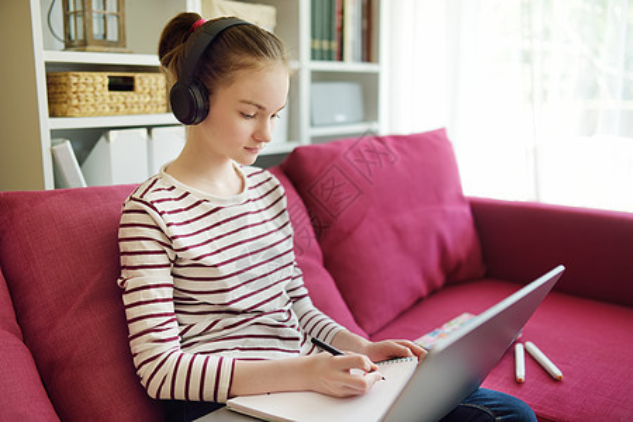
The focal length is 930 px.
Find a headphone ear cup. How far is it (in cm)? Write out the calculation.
Position in the image: (189, 101)
Edges: (183, 83), (196, 124)
Span in pixels = √((196 - 183)² + (124 - 83)²) = 43 px
Actual span ≈ 7.8 cm
Distance from the camera = focal length × actual span / span in pixels = 930 × 7.8 / 43 = 168.7 cm
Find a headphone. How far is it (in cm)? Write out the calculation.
Position in the image: (187, 85)
Edges: (180, 121), (217, 20)
Span in pixels = √((217 - 180)² + (121 - 20)²) = 108 px
Actual span ≈ 19.8 cm
Distance from the camera = focal length × actual span / span in pixels = 930 × 19.8 / 108 = 170.5 cm
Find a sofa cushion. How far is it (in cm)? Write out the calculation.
Position in the image: (387, 220)
Edges: (339, 141), (432, 290)
Span in pixels = √((432 - 339)² + (290 - 141)²) = 176 px
Actual span ≈ 45.8 cm
Distance from the camera = focal length × actual span / span in pixels = 930 × 45.8 / 176 = 242.0 cm
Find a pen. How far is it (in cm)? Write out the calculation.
Position in the image: (328, 348)
Edges: (311, 339), (383, 377)
Span in pixels = √((383 - 311)² + (377 - 339)²) = 81 px
Actual span ≈ 14.8 cm
Distance from the camera = focal length × actual span / span in pixels = 930 × 14.8 / 81 = 169.9 cm
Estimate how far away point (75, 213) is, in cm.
178.1
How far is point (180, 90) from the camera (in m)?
1.698
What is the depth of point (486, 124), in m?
3.073
